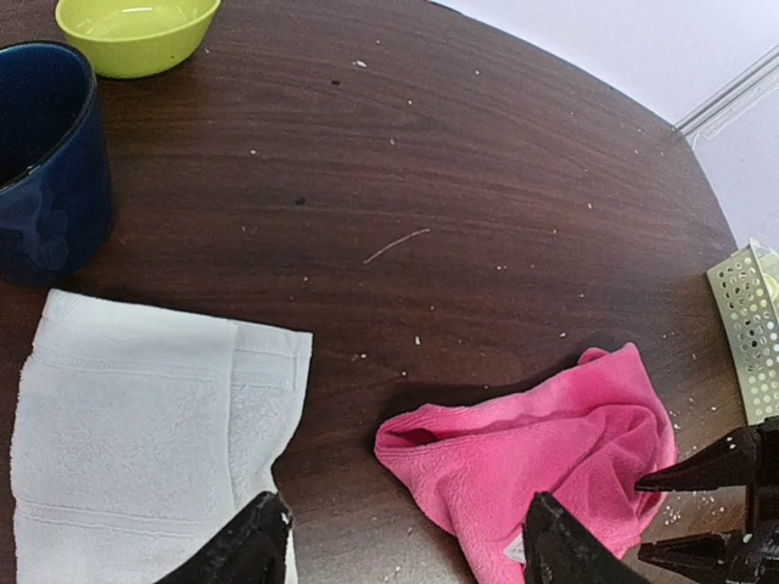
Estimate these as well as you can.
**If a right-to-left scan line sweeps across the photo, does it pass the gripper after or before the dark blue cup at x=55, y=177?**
before

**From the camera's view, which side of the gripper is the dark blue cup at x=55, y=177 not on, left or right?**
right

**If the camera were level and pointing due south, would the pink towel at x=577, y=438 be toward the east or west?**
west

